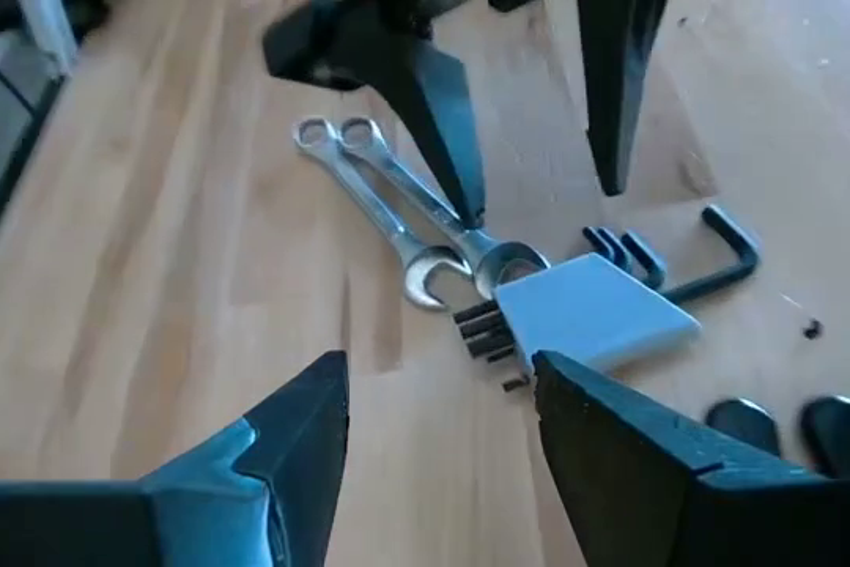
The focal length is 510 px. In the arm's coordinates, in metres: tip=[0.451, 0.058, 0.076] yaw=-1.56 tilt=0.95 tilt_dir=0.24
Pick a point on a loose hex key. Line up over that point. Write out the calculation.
Loose hex key: at (734, 274)
Going straight down, the gripper lands at: (498, 460)
Gap right in the image ≈ 0.090 m
Gap up in the image ≈ 0.058 m
Image right, in the arm's axes = (cos(yaw), sin(yaw)) = (cos(-1.56), sin(-1.56)) = (0.011, -1.000)
Image up, in the arm's axes = (-sin(yaw), cos(yaw)) = (1.000, 0.011)
Move = gap right * image right + gap up * image up = 0.090 * (0.011, -1.000) + 0.058 * (1.000, 0.011) = (0.059, -0.089) m
New position = tip + move = (0.451, 0.058) + (0.059, -0.089) = (0.510, -0.031) m
Distance to move = sqrt(0.059^2 + (-0.089)^2) = 0.107 m
Lined up to begin with (within 0.02 m)? 0.107 >= 0.02, so no
